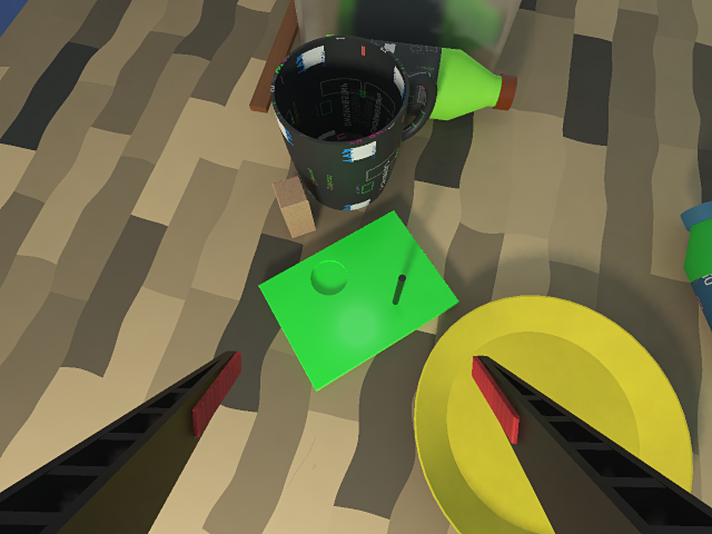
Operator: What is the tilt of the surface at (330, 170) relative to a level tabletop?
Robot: approx. 88 degrees
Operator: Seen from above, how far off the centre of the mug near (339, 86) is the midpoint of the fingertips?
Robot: approx. 19.6 centimetres
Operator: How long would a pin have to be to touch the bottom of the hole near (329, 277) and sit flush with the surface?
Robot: approx. 0.4 centimetres
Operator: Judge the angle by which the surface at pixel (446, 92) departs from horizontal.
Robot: approx. 56 degrees
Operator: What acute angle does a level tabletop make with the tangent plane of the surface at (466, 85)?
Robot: approx. 47 degrees
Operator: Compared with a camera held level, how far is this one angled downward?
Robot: approx. 70 degrees
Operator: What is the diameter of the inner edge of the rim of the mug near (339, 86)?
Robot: approx. 9.1 centimetres
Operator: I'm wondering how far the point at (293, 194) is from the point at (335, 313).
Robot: approx. 9.9 centimetres
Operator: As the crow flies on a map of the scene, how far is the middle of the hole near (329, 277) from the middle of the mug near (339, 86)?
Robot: approx. 10.6 centimetres
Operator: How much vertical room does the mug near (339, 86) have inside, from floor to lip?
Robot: approx. 9.7 centimetres
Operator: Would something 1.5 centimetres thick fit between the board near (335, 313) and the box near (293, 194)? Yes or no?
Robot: yes
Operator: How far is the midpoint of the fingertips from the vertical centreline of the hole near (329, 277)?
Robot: approx. 9.3 centimetres
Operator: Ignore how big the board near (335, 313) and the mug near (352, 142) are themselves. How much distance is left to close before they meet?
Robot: approx. 1.8 centimetres
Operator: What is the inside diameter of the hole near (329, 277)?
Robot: approx. 3.1 centimetres
